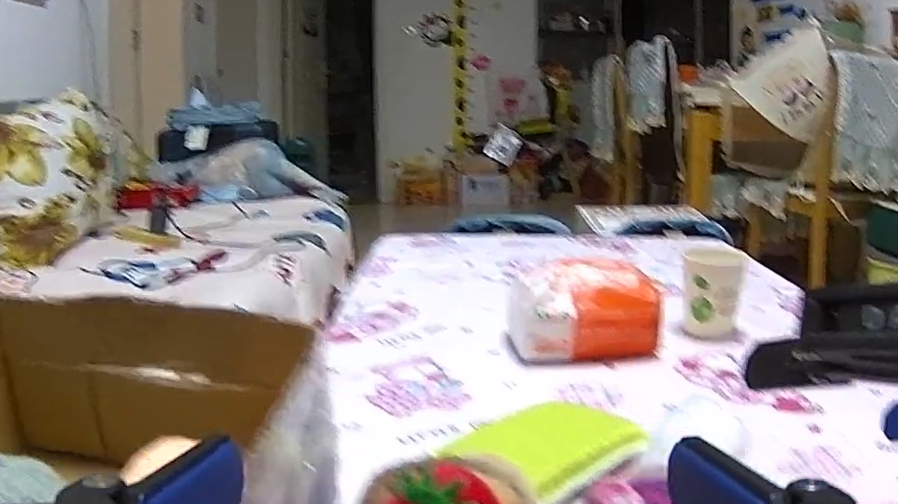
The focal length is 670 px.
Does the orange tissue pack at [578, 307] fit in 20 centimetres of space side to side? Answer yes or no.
yes
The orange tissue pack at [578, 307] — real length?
11.2 centimetres
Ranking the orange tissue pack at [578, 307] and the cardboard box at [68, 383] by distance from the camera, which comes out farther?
the orange tissue pack
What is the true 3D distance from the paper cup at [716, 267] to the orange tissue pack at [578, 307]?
13.1 centimetres
